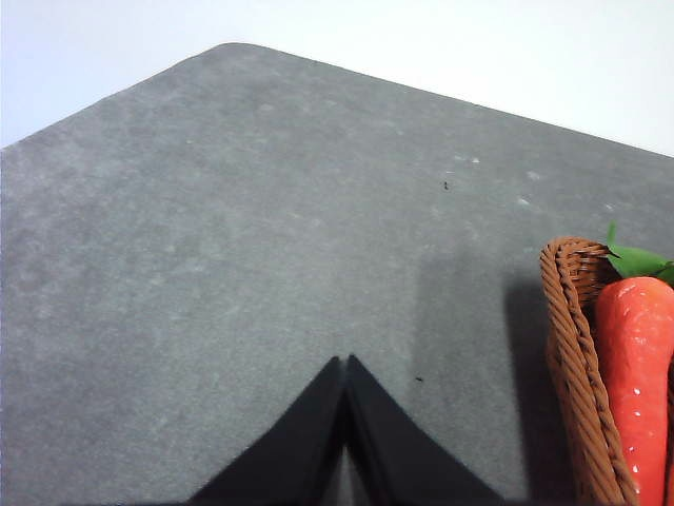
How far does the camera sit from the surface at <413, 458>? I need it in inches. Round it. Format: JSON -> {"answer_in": 3}
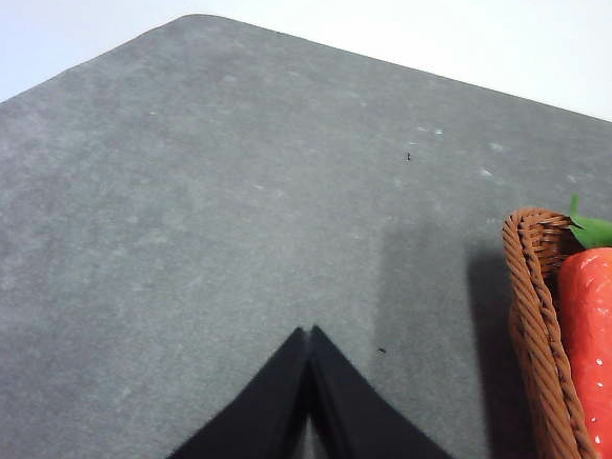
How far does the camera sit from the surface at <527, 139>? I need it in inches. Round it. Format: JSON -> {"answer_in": 23}
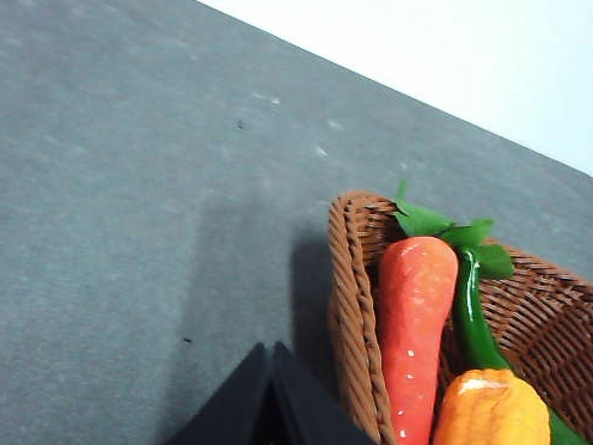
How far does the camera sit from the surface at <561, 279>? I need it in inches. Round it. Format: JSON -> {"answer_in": 14}
